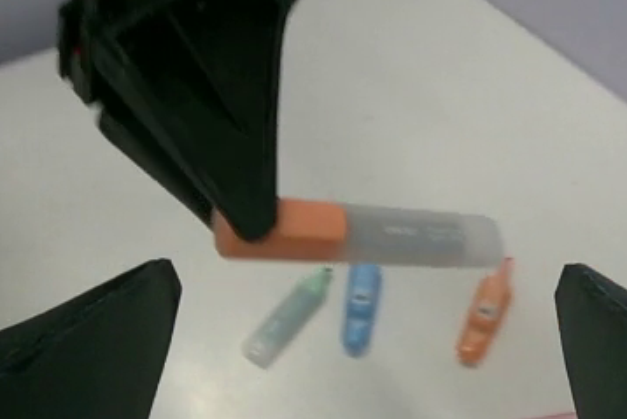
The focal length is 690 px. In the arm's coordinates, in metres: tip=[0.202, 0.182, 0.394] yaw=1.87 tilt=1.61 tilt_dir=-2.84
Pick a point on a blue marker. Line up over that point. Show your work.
Blue marker: at (365, 277)
Where the gripper would land: below the image
Offset right in the image: about 0.006 m
Offset up in the image: about 0.256 m
Image right, in the arm's axes = (cos(yaw), sin(yaw)) = (cos(1.87), sin(1.87)) = (-0.295, 0.956)
Image up, in the arm's axes = (-sin(yaw), cos(yaw)) = (-0.956, -0.295)
Move = offset right * image right + offset up * image up = 0.006 * (-0.295, 0.956) + 0.256 * (-0.956, -0.295) = (-0.247, -0.070) m
Target = tip + move = (0.202, 0.182) + (-0.247, -0.070) = (-0.045, 0.112) m
Length of the move = sqrt((-0.247)^2 + (-0.070)^2) = 0.257 m
Already lined up (within 0.02 m)? 0.257 >= 0.02, so no
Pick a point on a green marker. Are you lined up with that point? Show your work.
Green marker: at (307, 298)
Where the gripper would land: below the image
Offset right in the image: about -0.042 m
Offset up in the image: about 0.237 m
Image right, in the arm's axes = (cos(yaw), sin(yaw)) = (cos(1.87), sin(1.87)) = (-0.295, 0.956)
Image up, in the arm's axes = (-sin(yaw), cos(yaw)) = (-0.956, -0.295)
Move = offset right * image right + offset up * image up = -0.042 * (-0.295, 0.956) + 0.237 * (-0.956, -0.295) = (-0.214, -0.110) m
Target = tip + move = (0.202, 0.182) + (-0.214, -0.110) = (-0.012, 0.072) m
Length of the move = sqrt((-0.214)^2 + (-0.110)^2) = 0.241 m
Lined up (within 0.02 m)? 0.241 >= 0.02, so no
